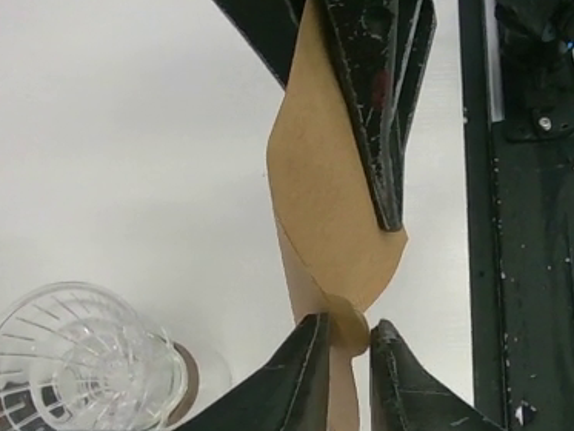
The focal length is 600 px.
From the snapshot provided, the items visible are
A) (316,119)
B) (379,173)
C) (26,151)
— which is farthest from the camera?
(26,151)

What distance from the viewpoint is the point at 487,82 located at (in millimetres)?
590

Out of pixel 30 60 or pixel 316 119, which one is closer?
pixel 316 119

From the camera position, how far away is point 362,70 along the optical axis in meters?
0.17

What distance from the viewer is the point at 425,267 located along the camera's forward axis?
1.778ft

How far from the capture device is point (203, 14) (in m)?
0.67

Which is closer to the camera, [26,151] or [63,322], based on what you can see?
[63,322]

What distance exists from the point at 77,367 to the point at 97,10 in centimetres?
45.4

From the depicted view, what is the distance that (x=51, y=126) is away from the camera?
66.0 centimetres

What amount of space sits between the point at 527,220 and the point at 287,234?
443mm

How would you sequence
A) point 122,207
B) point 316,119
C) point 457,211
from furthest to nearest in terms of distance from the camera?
point 122,207 > point 457,211 > point 316,119

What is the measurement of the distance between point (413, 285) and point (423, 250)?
0.115 ft

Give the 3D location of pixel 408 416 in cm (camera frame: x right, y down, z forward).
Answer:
(1.7, 2.9, 8.3)

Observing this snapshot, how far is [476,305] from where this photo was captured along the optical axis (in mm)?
523

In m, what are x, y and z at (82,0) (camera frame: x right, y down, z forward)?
(-0.226, -0.238, 0.707)

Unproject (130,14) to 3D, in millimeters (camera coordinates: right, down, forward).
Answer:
(-170, -218, 689)

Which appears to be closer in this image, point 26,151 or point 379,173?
point 379,173

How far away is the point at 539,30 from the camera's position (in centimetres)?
47.2

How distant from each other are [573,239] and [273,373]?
1.612 ft

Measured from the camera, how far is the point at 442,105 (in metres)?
0.59

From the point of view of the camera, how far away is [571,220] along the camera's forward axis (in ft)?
1.73

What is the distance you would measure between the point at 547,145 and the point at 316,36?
0.46 m

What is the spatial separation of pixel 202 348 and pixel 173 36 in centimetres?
33.7
